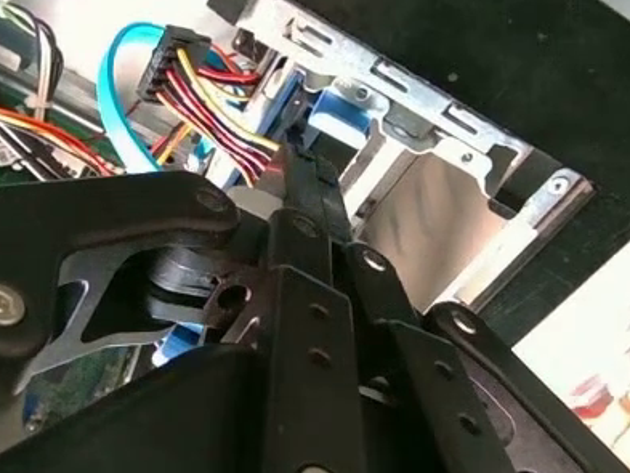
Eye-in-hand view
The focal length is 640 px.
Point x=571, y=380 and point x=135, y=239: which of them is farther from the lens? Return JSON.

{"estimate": "point x=571, y=380"}

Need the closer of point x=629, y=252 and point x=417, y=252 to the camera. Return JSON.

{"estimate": "point x=417, y=252"}

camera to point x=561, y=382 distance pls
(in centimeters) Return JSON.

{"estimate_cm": 45}

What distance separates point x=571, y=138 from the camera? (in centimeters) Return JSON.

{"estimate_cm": 16}

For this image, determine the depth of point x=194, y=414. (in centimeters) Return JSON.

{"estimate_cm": 8}

